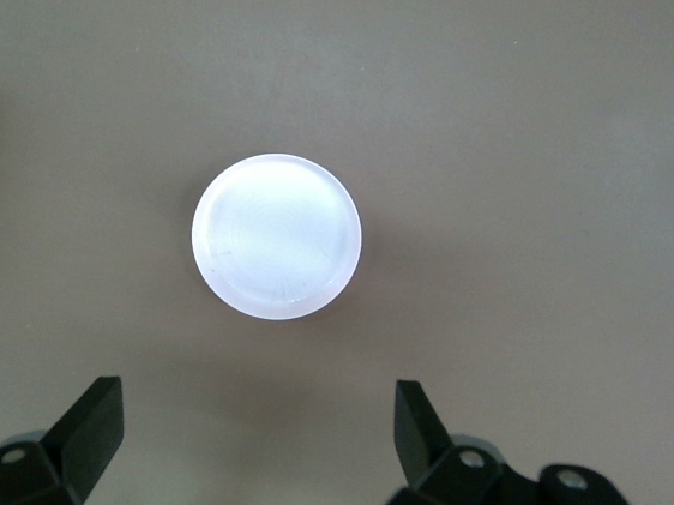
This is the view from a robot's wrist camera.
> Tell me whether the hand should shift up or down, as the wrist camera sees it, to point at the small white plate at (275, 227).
up
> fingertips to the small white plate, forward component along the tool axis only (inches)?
14.1
